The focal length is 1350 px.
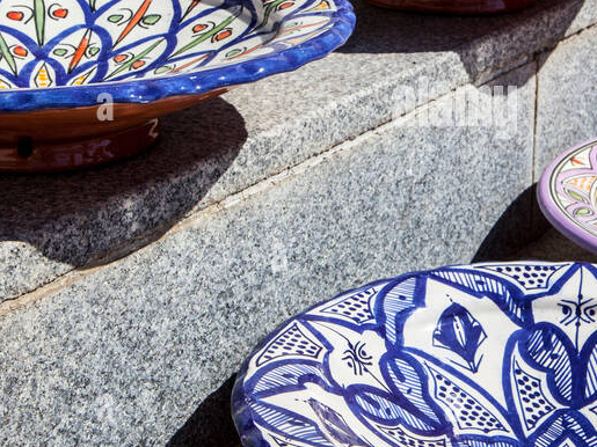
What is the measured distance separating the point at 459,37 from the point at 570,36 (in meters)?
0.24

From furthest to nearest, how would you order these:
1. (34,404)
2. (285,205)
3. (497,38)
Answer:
(497,38)
(285,205)
(34,404)

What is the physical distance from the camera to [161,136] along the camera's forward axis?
4.05ft

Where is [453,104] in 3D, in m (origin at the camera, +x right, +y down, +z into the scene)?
(0.17, -0.13, 1.49)

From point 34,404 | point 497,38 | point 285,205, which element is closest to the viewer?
point 34,404

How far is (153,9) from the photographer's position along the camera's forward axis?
127 centimetres

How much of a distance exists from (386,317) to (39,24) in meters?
0.42

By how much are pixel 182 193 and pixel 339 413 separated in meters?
0.23

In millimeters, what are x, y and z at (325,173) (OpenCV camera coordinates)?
(26, -49, 1310)

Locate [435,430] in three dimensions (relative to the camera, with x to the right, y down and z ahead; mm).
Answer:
(113, 170, 1113)

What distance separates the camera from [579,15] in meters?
1.69

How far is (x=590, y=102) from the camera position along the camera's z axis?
1.78m

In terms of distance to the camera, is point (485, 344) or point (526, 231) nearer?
point (485, 344)

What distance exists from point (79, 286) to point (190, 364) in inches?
6.5

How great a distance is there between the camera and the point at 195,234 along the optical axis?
1.18 m

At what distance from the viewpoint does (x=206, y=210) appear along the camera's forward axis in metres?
1.19

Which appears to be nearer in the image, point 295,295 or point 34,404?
point 34,404

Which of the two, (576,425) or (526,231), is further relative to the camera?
(526,231)

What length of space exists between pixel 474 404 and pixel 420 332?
79 mm

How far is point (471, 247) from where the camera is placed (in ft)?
5.27

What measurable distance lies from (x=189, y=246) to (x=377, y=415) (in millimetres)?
223

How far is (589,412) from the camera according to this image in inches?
45.1

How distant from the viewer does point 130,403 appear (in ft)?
3.80
